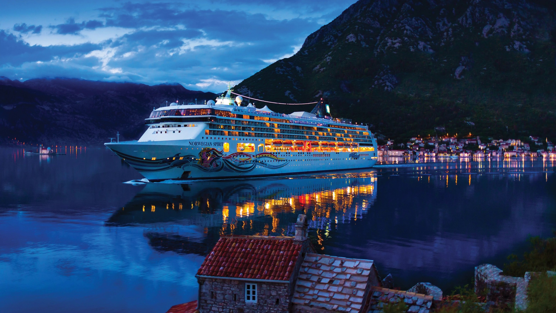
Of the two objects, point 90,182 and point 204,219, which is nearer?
point 204,219

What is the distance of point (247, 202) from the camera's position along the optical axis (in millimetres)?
37406

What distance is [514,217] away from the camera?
3241 cm

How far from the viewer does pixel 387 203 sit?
39.0 meters

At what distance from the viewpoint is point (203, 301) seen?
11.4m

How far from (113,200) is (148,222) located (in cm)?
1368

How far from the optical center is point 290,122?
234 ft

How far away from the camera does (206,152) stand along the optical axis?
52875 millimetres

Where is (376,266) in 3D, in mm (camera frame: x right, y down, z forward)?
(4570, 5115, 18125)

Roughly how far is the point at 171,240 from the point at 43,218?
14.8m

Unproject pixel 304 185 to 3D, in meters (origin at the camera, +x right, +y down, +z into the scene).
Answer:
(3.65, 3.97, 53.03)

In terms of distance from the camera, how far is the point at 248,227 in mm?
26594

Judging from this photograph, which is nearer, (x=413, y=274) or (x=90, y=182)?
(x=413, y=274)

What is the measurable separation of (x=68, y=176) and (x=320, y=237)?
6198cm

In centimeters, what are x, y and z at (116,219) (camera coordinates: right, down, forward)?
(-1266, 492, 3059)

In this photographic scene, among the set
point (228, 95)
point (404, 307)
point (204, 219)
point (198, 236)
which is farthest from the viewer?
point (228, 95)

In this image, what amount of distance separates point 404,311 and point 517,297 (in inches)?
124

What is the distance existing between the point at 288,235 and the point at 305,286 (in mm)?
13039

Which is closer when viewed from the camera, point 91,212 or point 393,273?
point 393,273

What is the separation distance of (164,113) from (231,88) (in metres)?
15.3

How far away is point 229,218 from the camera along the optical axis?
98.6 feet

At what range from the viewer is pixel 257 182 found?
55.7m

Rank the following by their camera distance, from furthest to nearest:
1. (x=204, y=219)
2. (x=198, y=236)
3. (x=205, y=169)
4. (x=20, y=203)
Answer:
(x=205, y=169) > (x=20, y=203) > (x=204, y=219) > (x=198, y=236)
